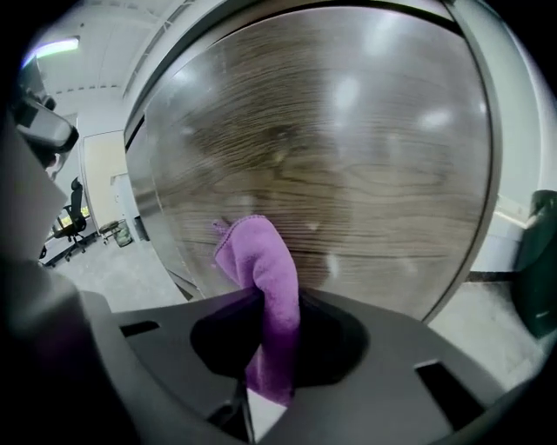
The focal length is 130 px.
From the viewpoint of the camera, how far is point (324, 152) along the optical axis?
7.6 centimetres

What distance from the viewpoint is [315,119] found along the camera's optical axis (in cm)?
7.1

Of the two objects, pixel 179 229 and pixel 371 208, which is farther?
pixel 179 229

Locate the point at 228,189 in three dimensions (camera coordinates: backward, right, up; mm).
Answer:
(-109, -45, 29)

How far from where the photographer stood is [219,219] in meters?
0.127

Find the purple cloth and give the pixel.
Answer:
(260,260)

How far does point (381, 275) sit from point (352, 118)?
4.75 inches

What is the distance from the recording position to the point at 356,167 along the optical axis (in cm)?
7.3

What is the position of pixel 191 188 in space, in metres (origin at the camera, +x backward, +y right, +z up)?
(-0.126, -0.098, 0.038)

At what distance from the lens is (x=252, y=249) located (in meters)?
0.101

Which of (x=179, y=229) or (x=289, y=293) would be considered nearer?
(x=289, y=293)

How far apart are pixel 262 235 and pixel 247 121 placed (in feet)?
0.295

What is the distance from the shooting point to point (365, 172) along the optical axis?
72 mm

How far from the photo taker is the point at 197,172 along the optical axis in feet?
0.379

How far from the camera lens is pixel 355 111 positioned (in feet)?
0.197

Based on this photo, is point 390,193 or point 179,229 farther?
point 179,229

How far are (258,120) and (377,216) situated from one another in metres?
0.110

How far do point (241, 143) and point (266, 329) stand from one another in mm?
147
